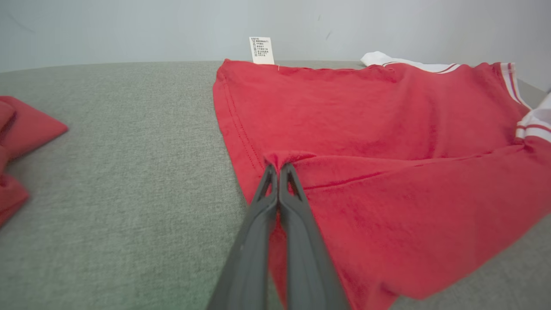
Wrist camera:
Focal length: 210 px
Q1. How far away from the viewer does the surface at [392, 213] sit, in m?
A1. approx. 0.115 metres

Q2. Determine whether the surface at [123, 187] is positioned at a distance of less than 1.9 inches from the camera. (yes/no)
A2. no

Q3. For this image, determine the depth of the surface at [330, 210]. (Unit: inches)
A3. approx. 4.5 inches

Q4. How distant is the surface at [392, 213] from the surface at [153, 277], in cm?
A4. approx. 12.3 centimetres

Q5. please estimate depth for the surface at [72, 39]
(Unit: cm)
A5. approx. 33.9 centimetres

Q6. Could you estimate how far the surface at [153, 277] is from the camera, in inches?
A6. approx. 3.6 inches

